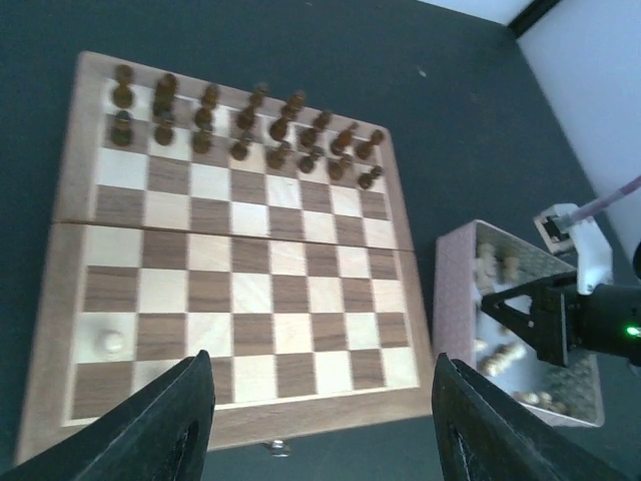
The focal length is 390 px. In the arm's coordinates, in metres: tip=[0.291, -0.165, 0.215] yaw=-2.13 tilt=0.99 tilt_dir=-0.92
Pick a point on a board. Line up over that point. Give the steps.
Board: at (281, 273)
Spot straight below the gripper: (188, 409)
Gap right in the image ≈ 0.056 m
Gap up in the image ≈ 0.100 m
Image right, in the arm's axes = (cos(yaw), sin(yaw)) = (cos(-2.13), sin(-2.13)) = (-0.531, -0.848)
Image up, in the arm's axes = (-sin(yaw), cos(yaw)) = (0.848, -0.531)
Move = gap right × image right + gap up × image up = 0.056 × (-0.531, -0.848) + 0.100 × (0.848, -0.531) = (0.055, -0.101) m
New position = tip + move = (0.291, -0.165) + (0.055, -0.101) = (0.346, -0.266) m
Length of the move = √(0.055² + (-0.101)²) = 0.115 m
Lined up already (within 0.02 m)? 0.115 ≥ 0.02, so no
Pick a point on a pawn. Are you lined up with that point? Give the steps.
Pawn: at (364, 150)
Spot straight below the gripper: (188, 409)
Gap right in the image ≈ 0.127 m
Gap up in the image ≈ 0.236 m
Image right, in the arm's axes = (cos(yaw), sin(yaw)) = (cos(-2.13), sin(-2.13)) = (-0.531, -0.848)
Image up, in the arm's axes = (-sin(yaw), cos(yaw)) = (0.848, -0.531)
Move = gap right × image right + gap up × image up = 0.127 × (-0.531, -0.848) + 0.236 × (0.848, -0.531) = (0.133, -0.233) m
New position = tip + move = (0.291, -0.165) + (0.133, -0.233) = (0.424, -0.398) m
Length of the move = √(0.133² + (-0.233)²) = 0.268 m
Lined up (within 0.02 m)? 0.268 ≥ 0.02, so no
